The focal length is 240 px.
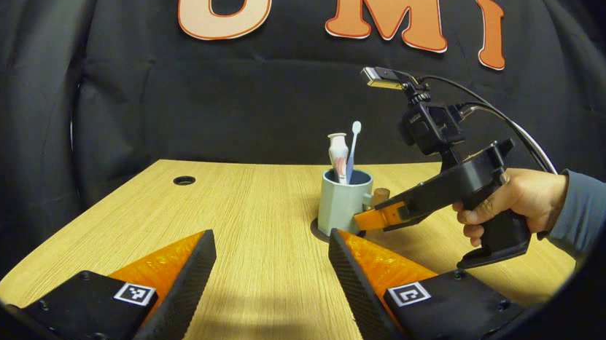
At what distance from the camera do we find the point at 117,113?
483 millimetres

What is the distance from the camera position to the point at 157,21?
44.5 cm

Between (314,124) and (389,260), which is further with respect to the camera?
(314,124)

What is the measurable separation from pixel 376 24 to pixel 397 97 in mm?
254

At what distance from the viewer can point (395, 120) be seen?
2.211 feet

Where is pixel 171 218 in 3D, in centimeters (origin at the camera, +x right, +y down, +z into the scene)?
(-24.8, 11.6, 39.1)

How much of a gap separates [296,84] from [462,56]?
1.966 ft

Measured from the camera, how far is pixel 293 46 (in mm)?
536

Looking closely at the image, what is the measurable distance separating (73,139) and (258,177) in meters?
0.564

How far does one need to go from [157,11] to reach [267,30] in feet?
1.173

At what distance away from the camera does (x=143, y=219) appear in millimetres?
368

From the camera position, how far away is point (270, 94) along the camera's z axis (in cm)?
60.0

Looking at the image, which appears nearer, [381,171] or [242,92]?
[242,92]

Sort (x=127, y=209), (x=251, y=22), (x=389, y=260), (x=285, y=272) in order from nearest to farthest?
(x=389, y=260) < (x=285, y=272) < (x=127, y=209) < (x=251, y=22)

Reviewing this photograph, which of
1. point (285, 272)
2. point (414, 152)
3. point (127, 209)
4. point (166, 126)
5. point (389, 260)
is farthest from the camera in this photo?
point (414, 152)

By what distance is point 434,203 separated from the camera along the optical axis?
0.212 m

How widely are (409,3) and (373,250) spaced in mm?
747

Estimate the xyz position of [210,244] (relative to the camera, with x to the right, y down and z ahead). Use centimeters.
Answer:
(-5.8, 5.8, 13.8)

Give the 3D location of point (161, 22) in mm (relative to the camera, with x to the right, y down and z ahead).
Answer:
(-401, -476, 449)

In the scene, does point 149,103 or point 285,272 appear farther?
point 149,103

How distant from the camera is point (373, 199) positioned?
356 mm

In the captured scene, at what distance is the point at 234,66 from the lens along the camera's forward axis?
549 mm

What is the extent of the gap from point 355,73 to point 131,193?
68.8 centimetres
